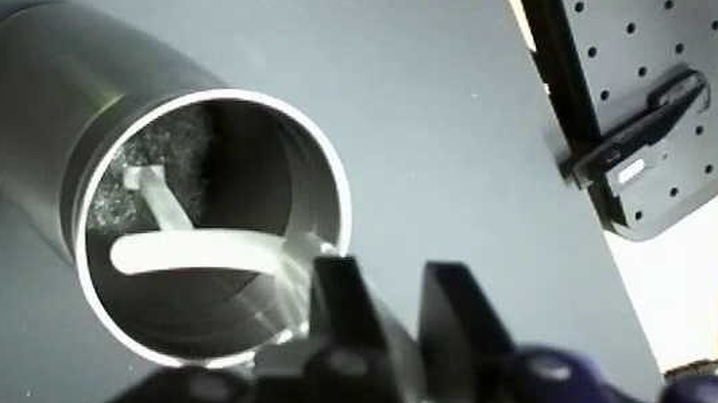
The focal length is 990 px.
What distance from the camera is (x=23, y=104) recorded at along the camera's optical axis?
36.8cm

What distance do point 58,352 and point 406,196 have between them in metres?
0.221

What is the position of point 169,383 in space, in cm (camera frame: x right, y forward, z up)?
(-2.3, 11.9, -2.2)

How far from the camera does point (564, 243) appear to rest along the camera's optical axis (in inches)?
26.09

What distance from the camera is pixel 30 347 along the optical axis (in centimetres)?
50.8

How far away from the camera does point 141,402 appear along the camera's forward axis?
0.115 metres

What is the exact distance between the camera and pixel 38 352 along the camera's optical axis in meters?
0.511

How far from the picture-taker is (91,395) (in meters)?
0.533

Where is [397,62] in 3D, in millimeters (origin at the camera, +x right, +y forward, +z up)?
(20, 567, 78)

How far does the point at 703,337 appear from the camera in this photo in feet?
6.396

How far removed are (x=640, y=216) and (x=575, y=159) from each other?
75 mm

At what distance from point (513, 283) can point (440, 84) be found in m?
0.147

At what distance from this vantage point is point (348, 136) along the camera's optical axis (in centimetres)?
56.6

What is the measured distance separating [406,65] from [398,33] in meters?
0.019

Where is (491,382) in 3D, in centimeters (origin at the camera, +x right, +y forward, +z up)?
(1.7, 13.7, -2.4)

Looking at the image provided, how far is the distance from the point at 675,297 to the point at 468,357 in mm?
1835

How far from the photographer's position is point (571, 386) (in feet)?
0.424
